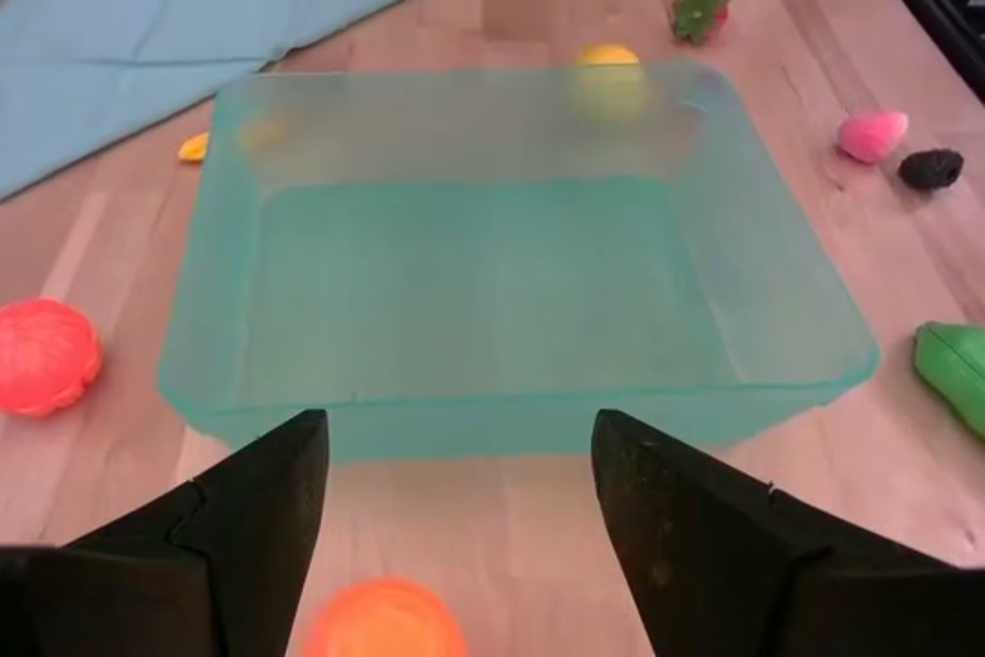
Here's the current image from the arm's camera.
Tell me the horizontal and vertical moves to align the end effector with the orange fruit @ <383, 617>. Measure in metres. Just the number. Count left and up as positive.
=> 0.019, -0.090
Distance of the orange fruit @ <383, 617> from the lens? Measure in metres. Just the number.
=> 0.184
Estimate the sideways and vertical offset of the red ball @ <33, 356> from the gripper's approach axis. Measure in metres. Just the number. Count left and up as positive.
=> 0.166, -0.036
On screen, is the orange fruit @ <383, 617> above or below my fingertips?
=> below
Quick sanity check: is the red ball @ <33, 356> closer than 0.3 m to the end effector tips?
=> yes
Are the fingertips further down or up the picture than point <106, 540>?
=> up
